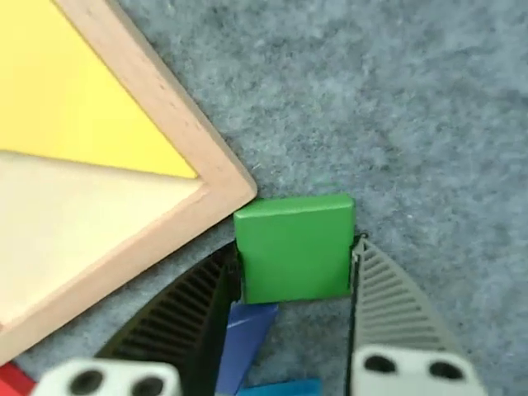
Query: After an up-down flip of the picture, where would the green square sit relative to the yellow triangle: left or right?
A: right
B: left
Result: A
Query: For someone being photographed and looking back at this camera, is the yellow triangle on their right or left?
A: right
B: left
Result: A
